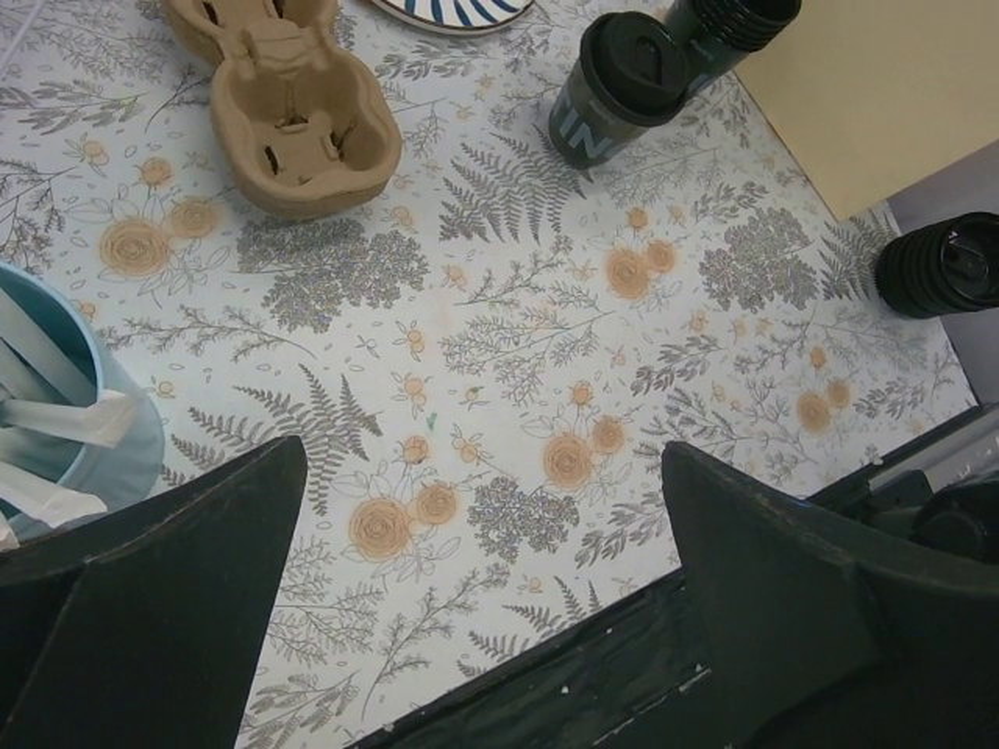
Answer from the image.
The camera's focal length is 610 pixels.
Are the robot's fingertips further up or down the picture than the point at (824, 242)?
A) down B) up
A) down

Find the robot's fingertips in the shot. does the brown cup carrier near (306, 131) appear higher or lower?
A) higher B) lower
A) higher

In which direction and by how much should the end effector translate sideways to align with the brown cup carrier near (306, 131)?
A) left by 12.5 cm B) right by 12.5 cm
A) left by 12.5 cm

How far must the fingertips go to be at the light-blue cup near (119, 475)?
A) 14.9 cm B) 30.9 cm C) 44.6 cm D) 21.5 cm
D) 21.5 cm

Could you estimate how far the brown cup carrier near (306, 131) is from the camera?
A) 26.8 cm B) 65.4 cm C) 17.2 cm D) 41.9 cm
D) 41.9 cm

